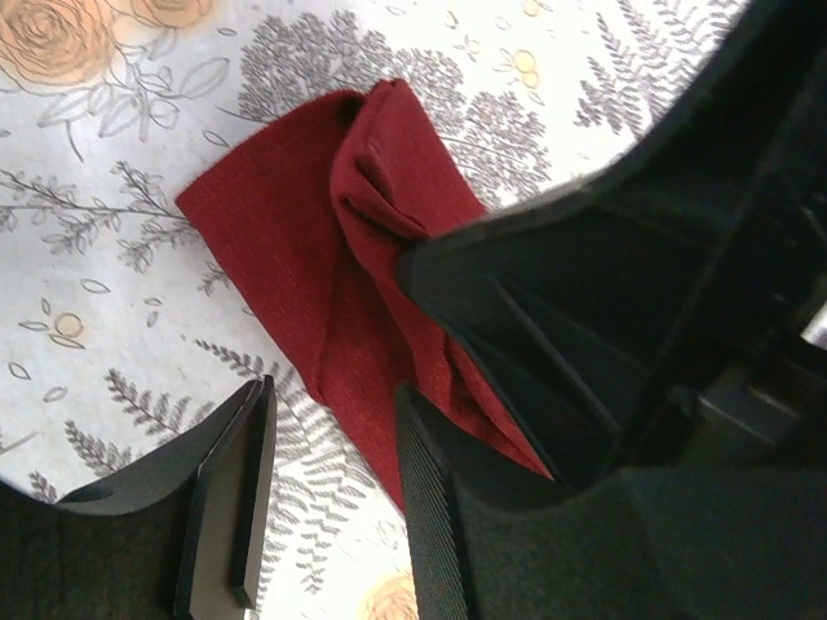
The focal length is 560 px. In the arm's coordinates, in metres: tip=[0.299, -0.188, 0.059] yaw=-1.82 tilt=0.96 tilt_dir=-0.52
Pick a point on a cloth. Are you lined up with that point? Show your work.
Cloth: at (339, 187)
Going straight down, the gripper lands at: (295, 376)
Gap right in the image ≈ -0.001 m
Gap up in the image ≈ 0.052 m
Image right, in the arm's axes = (cos(yaw), sin(yaw)) = (cos(-1.82), sin(-1.82)) = (-0.247, -0.969)
Image up, in the arm's axes = (-sin(yaw), cos(yaw)) = (0.969, -0.247)
Move = gap right × image right + gap up × image up = -0.001 × (-0.247, -0.969) + 0.052 × (0.969, -0.247) = (0.051, -0.012) m
Target = tip + move = (0.299, -0.188) + (0.051, -0.012) = (0.350, -0.200) m
Length of the move = √(0.051² + (-0.012)²) = 0.052 m
Lined up (within 0.02 m)? 0.052 ≥ 0.02, so no
